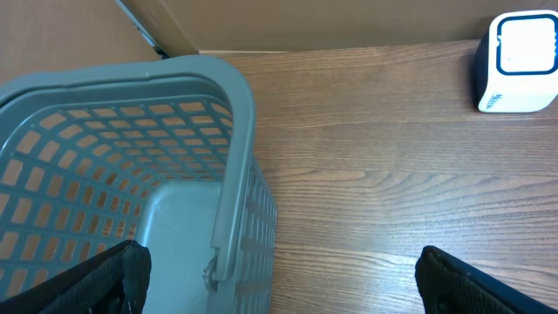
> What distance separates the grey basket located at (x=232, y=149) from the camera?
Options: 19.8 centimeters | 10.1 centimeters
19.8 centimeters
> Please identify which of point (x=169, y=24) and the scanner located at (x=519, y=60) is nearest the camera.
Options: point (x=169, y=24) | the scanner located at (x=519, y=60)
the scanner located at (x=519, y=60)
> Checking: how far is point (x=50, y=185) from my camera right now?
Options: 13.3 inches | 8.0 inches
13.3 inches
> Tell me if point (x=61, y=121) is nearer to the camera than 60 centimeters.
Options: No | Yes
Yes
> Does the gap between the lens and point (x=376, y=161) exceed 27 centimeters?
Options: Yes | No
Yes
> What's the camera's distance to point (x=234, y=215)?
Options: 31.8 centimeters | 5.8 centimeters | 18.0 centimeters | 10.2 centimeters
18.0 centimeters
